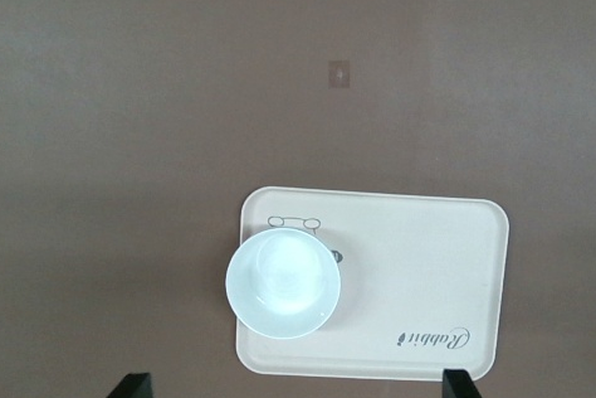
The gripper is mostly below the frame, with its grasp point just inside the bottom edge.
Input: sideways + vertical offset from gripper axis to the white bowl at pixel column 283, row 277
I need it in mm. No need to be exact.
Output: Left 44mm / down 63mm.
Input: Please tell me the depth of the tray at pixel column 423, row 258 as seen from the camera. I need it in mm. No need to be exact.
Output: 566mm.
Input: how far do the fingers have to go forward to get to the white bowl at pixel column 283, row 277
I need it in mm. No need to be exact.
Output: 379mm.
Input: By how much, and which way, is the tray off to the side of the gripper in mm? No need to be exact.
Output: Right 117mm.
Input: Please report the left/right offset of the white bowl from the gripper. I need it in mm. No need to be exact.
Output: Left 44mm.
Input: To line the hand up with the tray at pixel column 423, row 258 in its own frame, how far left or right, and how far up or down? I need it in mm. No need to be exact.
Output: Right 117mm / down 46mm.
